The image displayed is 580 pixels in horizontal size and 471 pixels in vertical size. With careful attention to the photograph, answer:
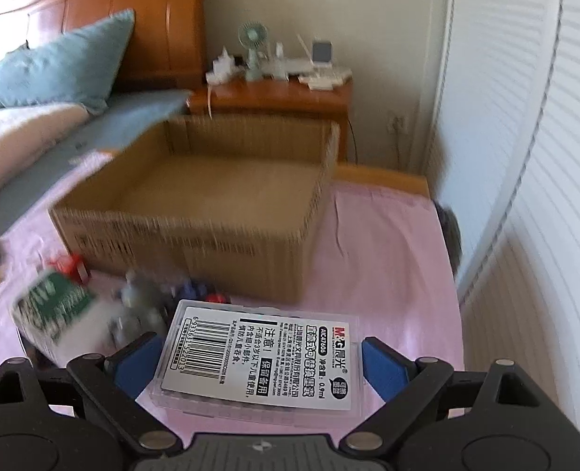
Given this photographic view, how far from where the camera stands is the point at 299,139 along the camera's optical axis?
1.483ft

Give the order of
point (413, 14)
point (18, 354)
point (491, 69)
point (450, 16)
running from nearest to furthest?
point (18, 354), point (491, 69), point (450, 16), point (413, 14)

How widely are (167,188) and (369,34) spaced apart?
1046 millimetres

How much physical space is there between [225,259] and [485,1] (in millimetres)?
891

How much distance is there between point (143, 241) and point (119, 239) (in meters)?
0.026

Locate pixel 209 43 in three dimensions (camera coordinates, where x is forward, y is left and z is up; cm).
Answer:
(115.1, 28.7, 72.8)

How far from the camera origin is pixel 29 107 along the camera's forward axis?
2.807ft

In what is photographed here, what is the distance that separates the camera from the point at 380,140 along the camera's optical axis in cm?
134.3

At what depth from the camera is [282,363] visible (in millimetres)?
121

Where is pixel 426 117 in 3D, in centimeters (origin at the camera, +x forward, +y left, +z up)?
(121.7, -52.6, 45.6)

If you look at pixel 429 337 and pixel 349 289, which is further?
pixel 349 289

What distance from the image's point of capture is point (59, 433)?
4.7 cm

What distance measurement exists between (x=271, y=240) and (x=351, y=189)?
0.222 meters

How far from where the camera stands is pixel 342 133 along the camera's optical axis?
0.957 meters

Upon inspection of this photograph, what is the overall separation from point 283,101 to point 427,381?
93.6cm

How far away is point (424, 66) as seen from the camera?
1.118 metres

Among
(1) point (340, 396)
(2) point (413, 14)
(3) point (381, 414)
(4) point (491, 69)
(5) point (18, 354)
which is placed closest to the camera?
(3) point (381, 414)

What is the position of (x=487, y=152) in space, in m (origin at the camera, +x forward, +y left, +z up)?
(0.701, -0.458, 0.196)

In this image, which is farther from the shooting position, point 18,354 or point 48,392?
point 18,354

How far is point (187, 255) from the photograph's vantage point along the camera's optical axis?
27.7 centimetres

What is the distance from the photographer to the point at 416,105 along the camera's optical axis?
4.015 feet

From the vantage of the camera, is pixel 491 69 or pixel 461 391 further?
pixel 491 69

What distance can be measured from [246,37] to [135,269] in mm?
981
